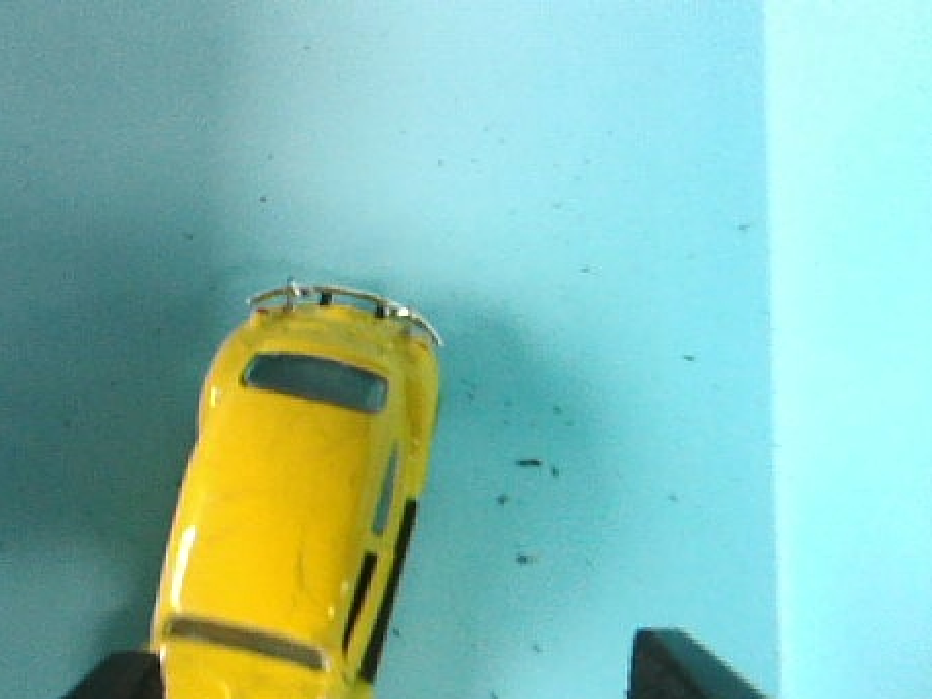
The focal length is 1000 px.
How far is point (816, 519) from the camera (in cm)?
21.3
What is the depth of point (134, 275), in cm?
22.3
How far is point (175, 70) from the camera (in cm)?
22.8
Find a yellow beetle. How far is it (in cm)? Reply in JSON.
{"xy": [320, 400], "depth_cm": 18.6}
